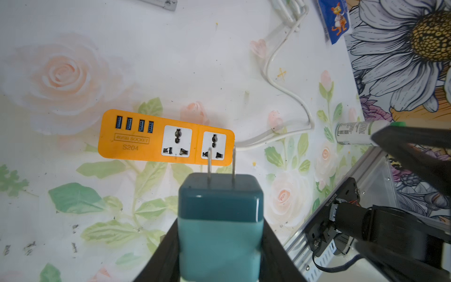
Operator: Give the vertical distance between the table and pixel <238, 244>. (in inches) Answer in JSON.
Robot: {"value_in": 6.3}
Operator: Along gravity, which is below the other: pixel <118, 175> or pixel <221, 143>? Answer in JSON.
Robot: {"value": "pixel <118, 175>"}
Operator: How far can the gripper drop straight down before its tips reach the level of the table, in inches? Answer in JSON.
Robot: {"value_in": 5.7}
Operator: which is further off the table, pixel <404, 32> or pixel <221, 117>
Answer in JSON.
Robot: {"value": "pixel <404, 32>"}
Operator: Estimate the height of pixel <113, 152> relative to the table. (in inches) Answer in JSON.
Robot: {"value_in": 1.2}
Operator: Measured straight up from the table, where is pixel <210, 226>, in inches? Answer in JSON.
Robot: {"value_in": 6.1}
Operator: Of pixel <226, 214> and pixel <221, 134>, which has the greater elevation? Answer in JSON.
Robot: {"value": "pixel <226, 214>"}
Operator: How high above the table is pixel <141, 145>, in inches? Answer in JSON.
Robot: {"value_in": 1.2}
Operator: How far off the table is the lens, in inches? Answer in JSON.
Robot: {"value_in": 9.2}
